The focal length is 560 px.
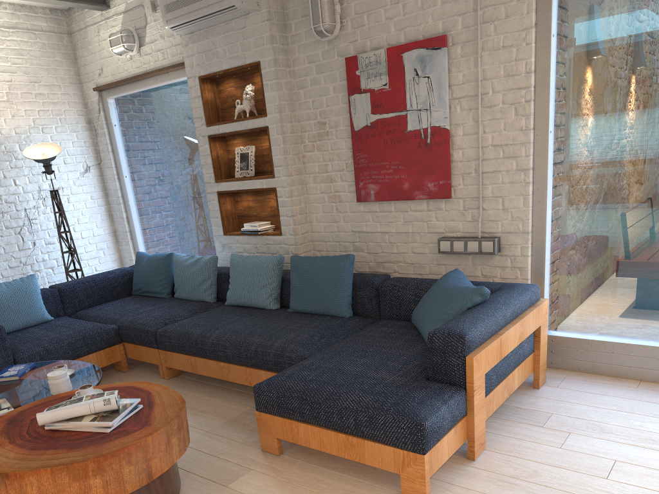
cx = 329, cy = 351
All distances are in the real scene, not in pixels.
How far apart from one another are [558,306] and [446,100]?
147cm

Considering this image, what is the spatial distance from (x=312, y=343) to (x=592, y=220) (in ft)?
5.91

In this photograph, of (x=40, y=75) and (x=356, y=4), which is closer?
(x=356, y=4)

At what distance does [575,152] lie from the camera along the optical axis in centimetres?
324

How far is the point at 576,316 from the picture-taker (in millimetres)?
3530

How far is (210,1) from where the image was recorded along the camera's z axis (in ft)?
12.7

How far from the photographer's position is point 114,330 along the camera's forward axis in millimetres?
4300

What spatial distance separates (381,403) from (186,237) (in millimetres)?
3782

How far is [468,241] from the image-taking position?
3.62m

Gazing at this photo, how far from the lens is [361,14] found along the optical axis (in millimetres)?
3649

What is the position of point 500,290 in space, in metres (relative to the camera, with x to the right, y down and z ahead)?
(0.98, -0.35, 3.23)

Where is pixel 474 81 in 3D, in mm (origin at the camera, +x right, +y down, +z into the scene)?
(868, -1616, 3355)

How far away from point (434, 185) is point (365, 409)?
1.88 meters

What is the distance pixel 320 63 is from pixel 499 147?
1454 mm

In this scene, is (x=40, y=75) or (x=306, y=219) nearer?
(x=306, y=219)

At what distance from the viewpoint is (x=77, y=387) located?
9.97ft

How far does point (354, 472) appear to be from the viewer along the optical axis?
2.72 m

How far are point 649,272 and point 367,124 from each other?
2017 millimetres

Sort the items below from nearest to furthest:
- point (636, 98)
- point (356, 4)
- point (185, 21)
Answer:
point (636, 98) → point (356, 4) → point (185, 21)

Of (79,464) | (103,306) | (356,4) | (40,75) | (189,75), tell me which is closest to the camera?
(79,464)

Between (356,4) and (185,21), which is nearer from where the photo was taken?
(356,4)

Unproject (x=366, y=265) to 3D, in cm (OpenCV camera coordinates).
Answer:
(28, -65, 427)

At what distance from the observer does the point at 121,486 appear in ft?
7.40
